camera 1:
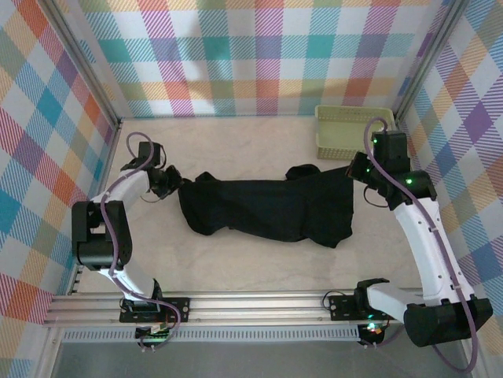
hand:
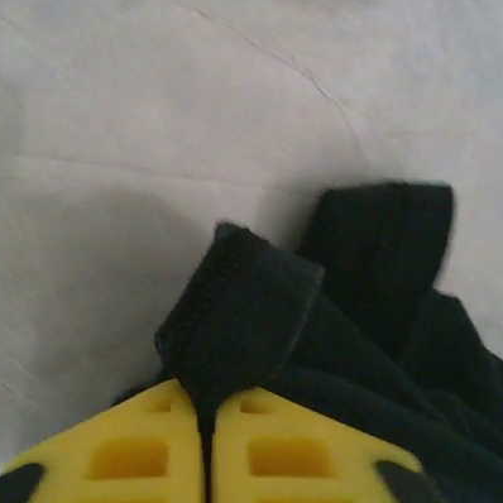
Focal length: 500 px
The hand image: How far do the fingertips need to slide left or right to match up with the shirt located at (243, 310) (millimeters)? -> Right 6 millimeters
